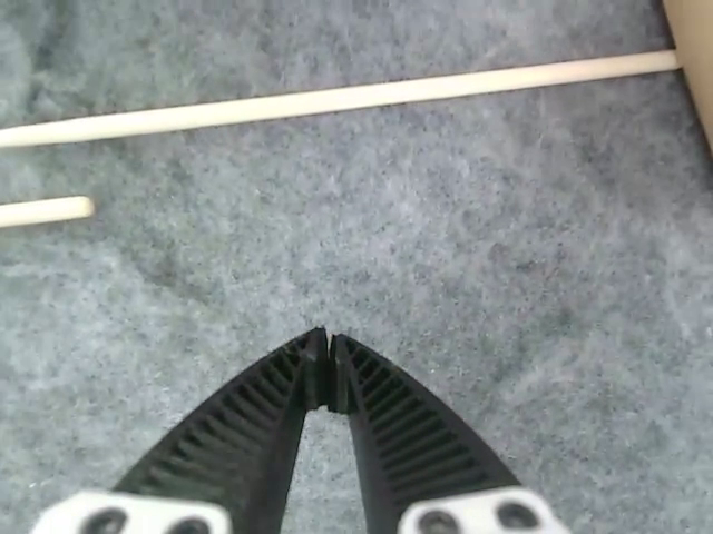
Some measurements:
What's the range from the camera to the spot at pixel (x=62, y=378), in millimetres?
Close to 141 mm.

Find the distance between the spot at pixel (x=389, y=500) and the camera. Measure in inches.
It's roughly 3.2 in from the lens.

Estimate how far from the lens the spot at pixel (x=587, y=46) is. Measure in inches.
Looks like 5.9 in.

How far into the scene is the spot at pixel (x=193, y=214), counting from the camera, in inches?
It's roughly 5.6 in from the lens.

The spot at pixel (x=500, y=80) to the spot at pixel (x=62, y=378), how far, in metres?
It's about 0.150 m.

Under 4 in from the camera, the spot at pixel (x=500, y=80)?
No.

